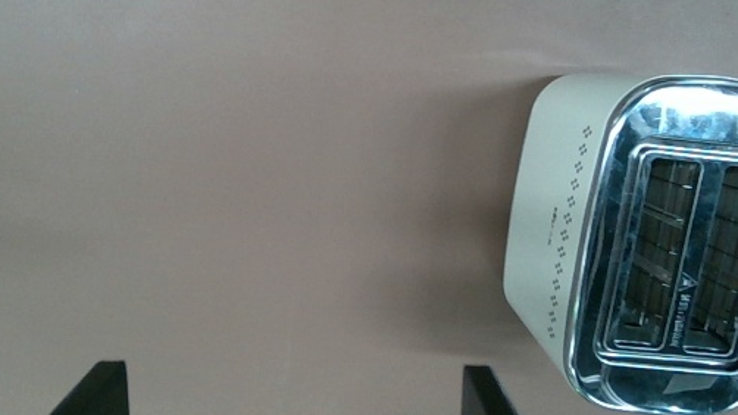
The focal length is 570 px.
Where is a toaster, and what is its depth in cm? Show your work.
Location: (562, 228)
Opposite edges: (635, 411), (672, 76)
Span in pixels = √((672 − 635)² + (411 − 76)²) = 337 px
Actual span ≈ 24.7 cm
Depth = focal length × actual span / span in pixels = 570 × 24.7 / 337 = 41.8 cm
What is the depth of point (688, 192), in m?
0.394
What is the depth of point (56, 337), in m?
0.589
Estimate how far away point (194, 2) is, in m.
0.532
